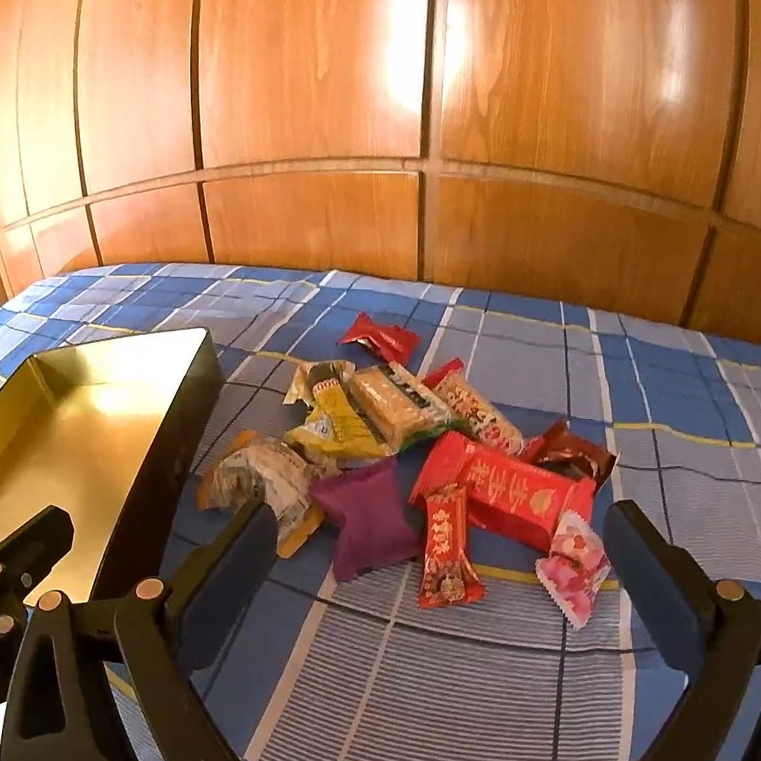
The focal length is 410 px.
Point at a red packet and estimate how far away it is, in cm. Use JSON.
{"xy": [391, 342], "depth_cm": 38.8}
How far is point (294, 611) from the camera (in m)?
0.190
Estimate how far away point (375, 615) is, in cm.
19.5
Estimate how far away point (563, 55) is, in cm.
34.7
